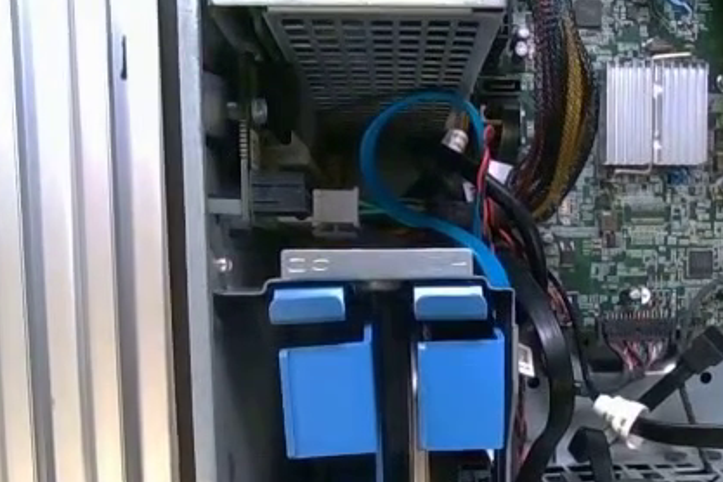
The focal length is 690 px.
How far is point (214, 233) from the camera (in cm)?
15.3
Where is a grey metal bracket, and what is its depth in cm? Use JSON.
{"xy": [385, 267], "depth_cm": 15.7}
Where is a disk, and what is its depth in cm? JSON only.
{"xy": [462, 396], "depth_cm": 16.1}
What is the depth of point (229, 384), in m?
0.160
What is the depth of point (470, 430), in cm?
16.2
